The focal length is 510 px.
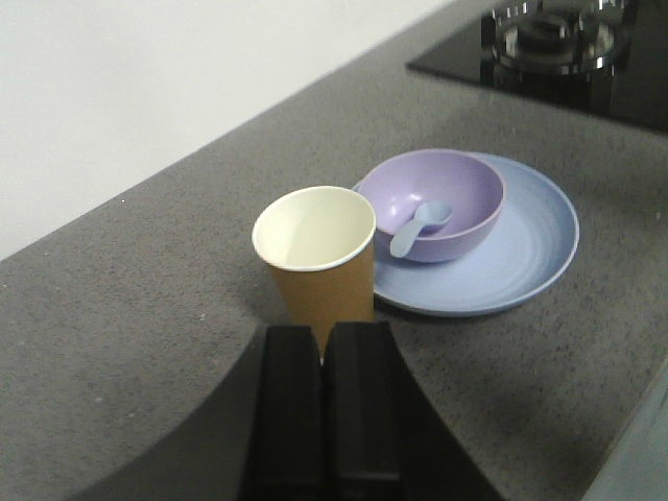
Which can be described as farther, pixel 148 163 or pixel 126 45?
pixel 148 163

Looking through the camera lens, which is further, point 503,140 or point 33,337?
point 503,140

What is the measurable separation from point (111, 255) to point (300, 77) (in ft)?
1.338

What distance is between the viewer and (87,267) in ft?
1.895

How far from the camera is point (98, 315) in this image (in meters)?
0.517

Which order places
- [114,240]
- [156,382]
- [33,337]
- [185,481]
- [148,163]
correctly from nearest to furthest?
1. [185,481]
2. [156,382]
3. [33,337]
4. [114,240]
5. [148,163]

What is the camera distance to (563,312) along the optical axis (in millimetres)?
429

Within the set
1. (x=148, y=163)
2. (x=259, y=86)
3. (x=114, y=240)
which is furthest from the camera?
(x=259, y=86)

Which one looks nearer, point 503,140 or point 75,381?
point 75,381

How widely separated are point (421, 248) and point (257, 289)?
167 mm

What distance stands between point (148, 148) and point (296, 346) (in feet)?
2.069

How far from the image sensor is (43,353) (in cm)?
49.1

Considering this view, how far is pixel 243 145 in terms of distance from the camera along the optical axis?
0.723 meters

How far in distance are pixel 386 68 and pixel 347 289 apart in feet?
1.848

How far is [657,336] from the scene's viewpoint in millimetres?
399

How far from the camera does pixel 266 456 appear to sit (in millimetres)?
80

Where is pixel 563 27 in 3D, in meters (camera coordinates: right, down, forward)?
(0.346, -0.287, 0.739)

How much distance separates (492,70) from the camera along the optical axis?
758 millimetres

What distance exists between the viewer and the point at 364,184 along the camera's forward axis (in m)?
0.503

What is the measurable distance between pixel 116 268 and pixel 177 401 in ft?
0.665

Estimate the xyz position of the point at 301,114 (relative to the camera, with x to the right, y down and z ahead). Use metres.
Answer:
(-0.028, -0.170, 0.762)

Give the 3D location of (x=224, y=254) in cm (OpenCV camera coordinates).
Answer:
(-10.3, 2.7, 55.6)

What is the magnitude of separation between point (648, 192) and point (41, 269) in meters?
0.655
